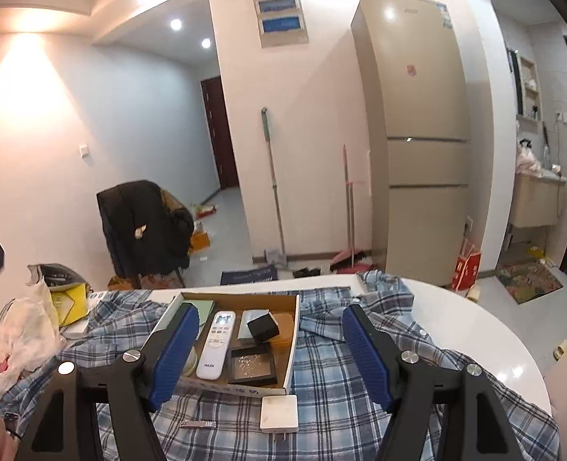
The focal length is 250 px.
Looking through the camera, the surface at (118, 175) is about 1.95 m away.
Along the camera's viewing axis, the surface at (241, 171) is 1.72 m out.
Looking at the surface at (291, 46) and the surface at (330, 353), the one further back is the surface at (291, 46).
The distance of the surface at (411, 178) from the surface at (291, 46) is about 1.15 m.
